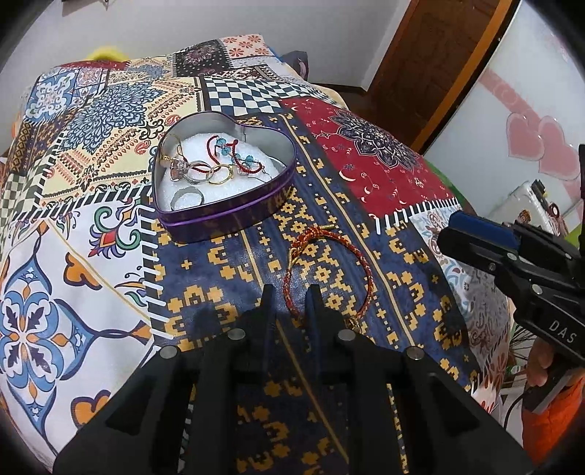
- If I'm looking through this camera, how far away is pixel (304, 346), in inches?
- About 4.4 in.
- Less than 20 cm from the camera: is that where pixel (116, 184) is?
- yes
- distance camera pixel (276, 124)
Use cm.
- Somewhere near 20.2 cm.
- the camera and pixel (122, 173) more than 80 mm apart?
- yes
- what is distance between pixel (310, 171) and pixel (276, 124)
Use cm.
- Somewhere around 6.7 cm.
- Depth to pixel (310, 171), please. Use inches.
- The depth is 7.1 in.
